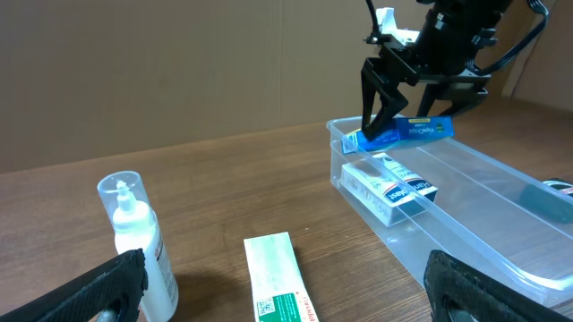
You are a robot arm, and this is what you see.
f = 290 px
**how far till the fingertips are even with the bottle
No need to be exact. Use a full sentence.**
The forward offset of the bottle from the gripper's fingertips along the approach axis is 4 in.

**The bottle on the left side of the tool? (yes/no)**
Yes.

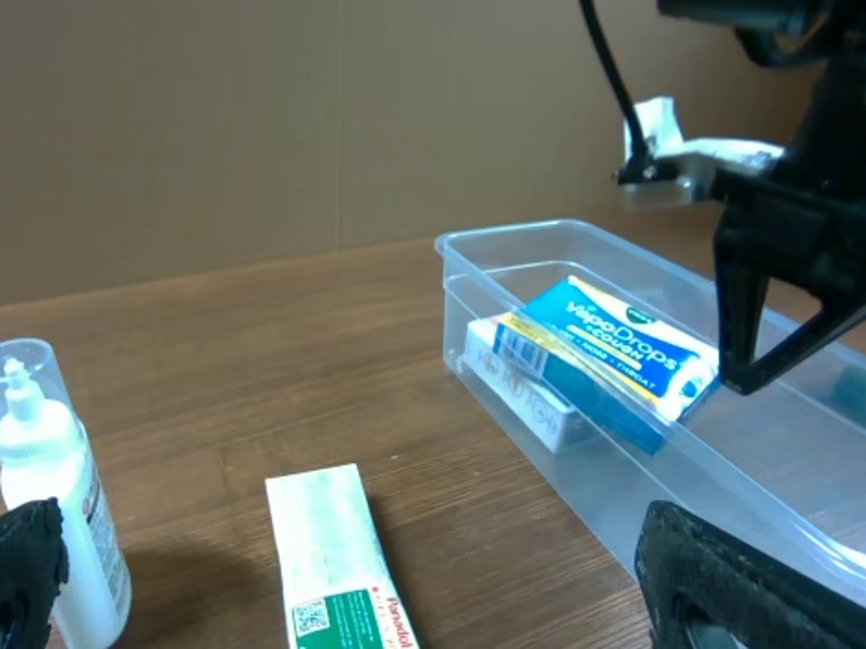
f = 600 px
**how far till the fingertips are even with the bottle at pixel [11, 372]
No need to be exact. Use a full sentence.**
The forward offset of the bottle from the gripper's fingertips along the approach axis is 4 in.

**The bottle on the left side of the tool? (yes/no)**
Yes.

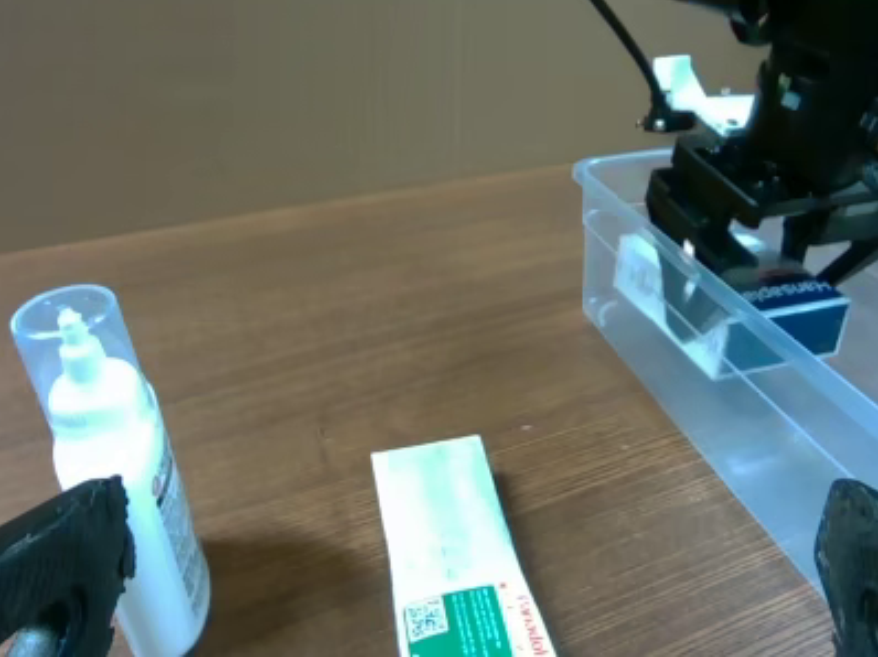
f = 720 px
**how far till the fingertips are even with the bottle
No need to be exact. Use a full sentence.**
The forward offset of the bottle from the gripper's fingertips along the approach axis is 4 in.

**The bottle on the left side of the tool? (yes/no)**
Yes.

